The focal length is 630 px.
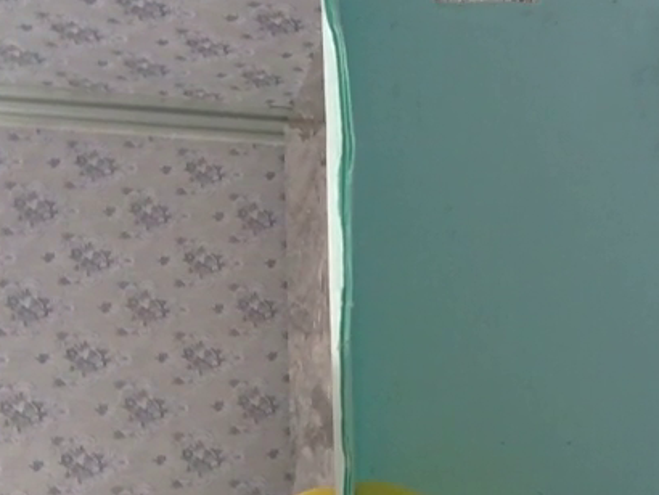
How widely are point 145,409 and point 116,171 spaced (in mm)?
287

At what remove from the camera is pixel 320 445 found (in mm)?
563

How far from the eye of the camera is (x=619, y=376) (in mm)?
142

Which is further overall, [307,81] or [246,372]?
[246,372]

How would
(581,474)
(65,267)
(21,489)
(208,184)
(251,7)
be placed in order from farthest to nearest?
(208,184), (65,267), (21,489), (251,7), (581,474)

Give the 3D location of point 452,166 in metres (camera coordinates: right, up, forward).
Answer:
(0.029, 0.019, 0.150)

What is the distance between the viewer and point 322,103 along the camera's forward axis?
58.8cm

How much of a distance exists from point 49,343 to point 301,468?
0.317m

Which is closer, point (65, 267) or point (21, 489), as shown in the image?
point (21, 489)

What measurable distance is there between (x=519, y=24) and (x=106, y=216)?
2.214ft

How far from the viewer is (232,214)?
0.792m

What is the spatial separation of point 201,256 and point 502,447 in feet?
2.170

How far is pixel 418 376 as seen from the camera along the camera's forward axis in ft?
0.461

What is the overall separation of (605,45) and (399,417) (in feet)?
0.342

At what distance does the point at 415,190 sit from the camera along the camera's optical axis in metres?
0.149

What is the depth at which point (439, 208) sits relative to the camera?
0.148 meters

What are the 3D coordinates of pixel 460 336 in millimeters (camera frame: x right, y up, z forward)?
(30, -20, 143)

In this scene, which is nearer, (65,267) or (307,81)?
(307,81)

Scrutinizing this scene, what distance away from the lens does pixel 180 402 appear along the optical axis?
28.32 inches

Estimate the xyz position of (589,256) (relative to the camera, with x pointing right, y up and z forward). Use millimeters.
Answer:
(61, -2, 147)

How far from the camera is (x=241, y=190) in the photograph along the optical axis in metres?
0.803

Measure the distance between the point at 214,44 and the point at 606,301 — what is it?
597mm

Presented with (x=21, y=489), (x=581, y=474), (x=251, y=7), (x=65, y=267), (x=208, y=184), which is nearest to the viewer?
(x=581, y=474)
